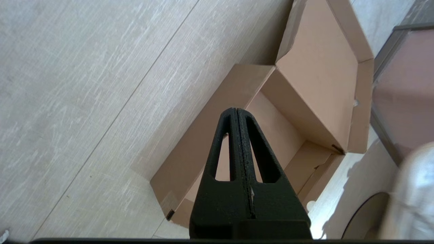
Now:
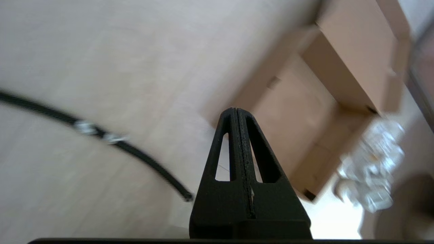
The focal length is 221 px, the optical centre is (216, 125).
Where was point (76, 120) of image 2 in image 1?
out of view
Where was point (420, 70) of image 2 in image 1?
[385, 95]
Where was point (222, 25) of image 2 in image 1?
[145, 70]
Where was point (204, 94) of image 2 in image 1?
[132, 157]
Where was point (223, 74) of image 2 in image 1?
[156, 129]
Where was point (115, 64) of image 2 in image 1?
out of view
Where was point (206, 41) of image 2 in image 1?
[125, 92]
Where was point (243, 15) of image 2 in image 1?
[175, 54]
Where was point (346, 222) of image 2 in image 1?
out of view
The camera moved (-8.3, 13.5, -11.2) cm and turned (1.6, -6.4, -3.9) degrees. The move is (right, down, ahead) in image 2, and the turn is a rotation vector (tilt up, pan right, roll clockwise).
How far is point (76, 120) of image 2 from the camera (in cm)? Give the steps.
Match in image 1: out of view, so can't triangulate
Depth by eye ≈ 43.7 cm
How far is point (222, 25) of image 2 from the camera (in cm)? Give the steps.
Match in image 1: (145, 70)
Lens distortion: small
With the camera's turn undone = (145, 70) rotated by (-1.6, 6.4, 3.9) degrees = (175, 74)
Parallax in y = 74 - 25 = 49 px
Pixels from centre = 74 - 125 = -51 px
Depth = (focal length × move down - pixels from centre × move ahead) / parallax = (221 × 13.5 - (-51) × (-11.2)) / 49 = (2983.5 - 571.2) / 49 = 2412.3 / 49 = 49.2 cm
